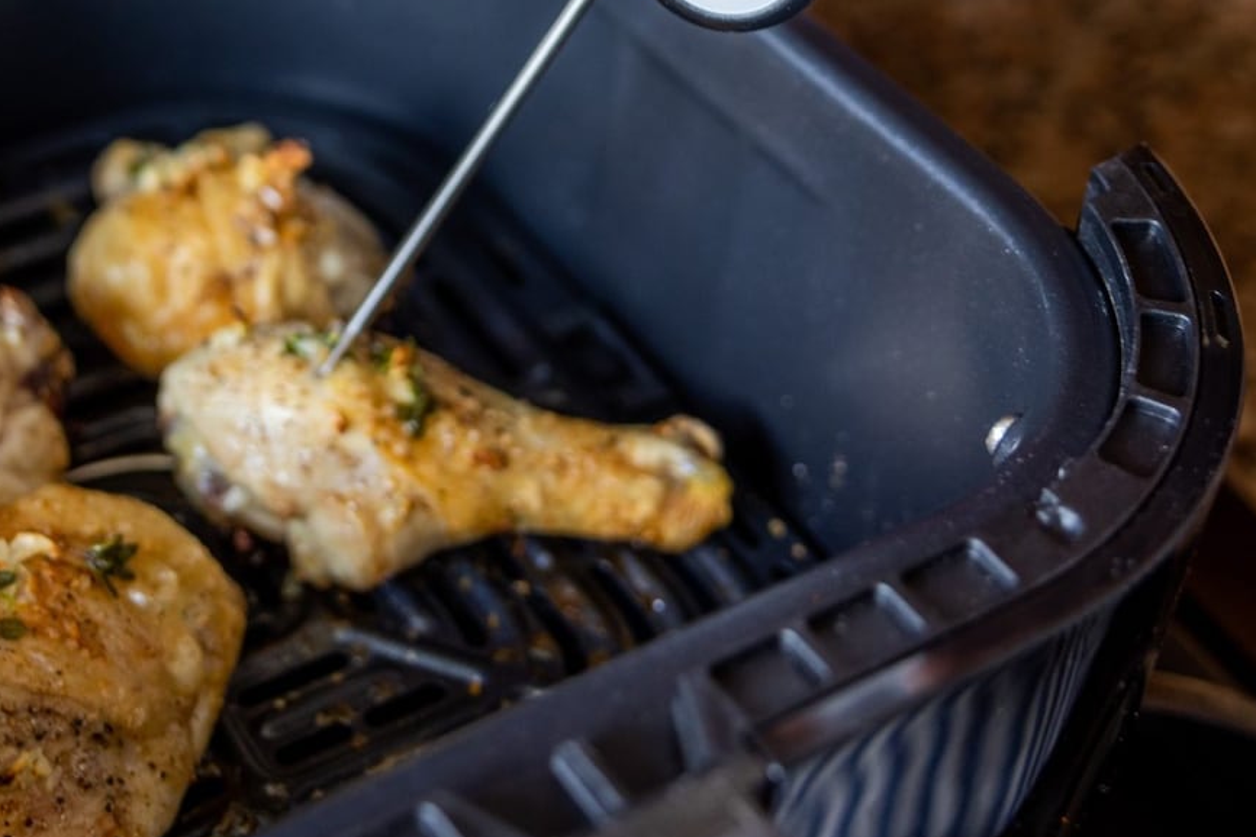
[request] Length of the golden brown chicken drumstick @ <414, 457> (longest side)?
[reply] about 10.0 centimeters
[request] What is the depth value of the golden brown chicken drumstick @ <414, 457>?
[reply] about 45.9 centimeters
